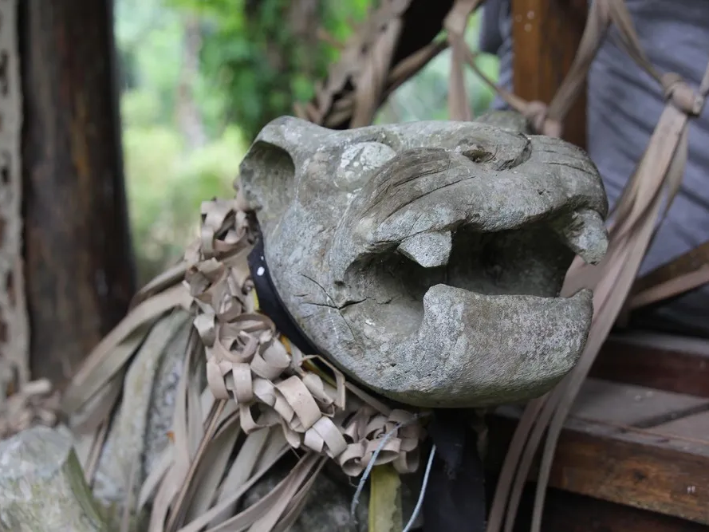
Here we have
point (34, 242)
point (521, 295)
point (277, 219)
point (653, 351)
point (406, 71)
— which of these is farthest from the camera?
point (34, 242)

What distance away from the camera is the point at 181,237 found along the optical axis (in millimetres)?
5097

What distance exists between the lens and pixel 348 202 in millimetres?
556

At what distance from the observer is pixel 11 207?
1.22 metres

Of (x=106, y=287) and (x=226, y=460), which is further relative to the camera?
(x=106, y=287)

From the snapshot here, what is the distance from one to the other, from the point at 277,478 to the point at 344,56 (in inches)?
23.7

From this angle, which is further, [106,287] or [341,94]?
[106,287]

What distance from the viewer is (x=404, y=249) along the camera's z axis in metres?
0.49

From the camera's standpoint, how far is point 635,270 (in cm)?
71

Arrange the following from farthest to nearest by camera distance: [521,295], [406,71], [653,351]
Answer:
[406,71]
[653,351]
[521,295]

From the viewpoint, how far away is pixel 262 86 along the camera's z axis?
3336 mm

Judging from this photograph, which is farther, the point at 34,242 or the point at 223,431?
the point at 34,242

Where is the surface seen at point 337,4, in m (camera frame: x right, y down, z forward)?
(-0.08, -1.24, 3.59)

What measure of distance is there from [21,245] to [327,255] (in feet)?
2.89

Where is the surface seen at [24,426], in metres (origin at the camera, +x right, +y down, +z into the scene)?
(-0.37, 0.18, 0.85)

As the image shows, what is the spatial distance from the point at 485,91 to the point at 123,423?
566cm

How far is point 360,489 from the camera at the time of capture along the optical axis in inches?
22.6

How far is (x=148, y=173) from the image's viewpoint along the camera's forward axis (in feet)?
18.9

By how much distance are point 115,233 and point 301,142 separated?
0.83 m

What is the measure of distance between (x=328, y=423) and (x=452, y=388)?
0.37 feet

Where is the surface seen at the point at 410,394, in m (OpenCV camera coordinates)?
(0.04, 0.09, 0.51)

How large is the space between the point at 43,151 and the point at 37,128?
0.04 metres

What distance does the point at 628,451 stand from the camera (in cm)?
63
